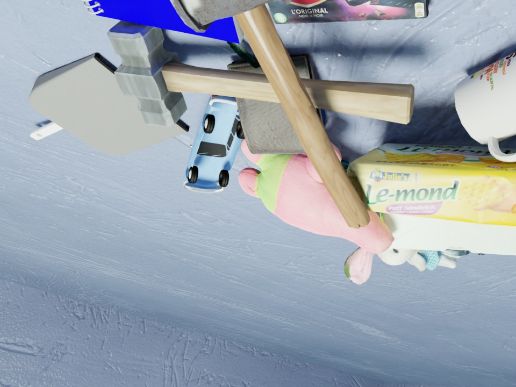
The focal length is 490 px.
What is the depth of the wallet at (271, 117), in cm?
57.5
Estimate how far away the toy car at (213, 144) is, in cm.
64.8
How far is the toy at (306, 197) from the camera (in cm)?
67.1
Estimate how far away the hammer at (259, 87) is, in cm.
51.5
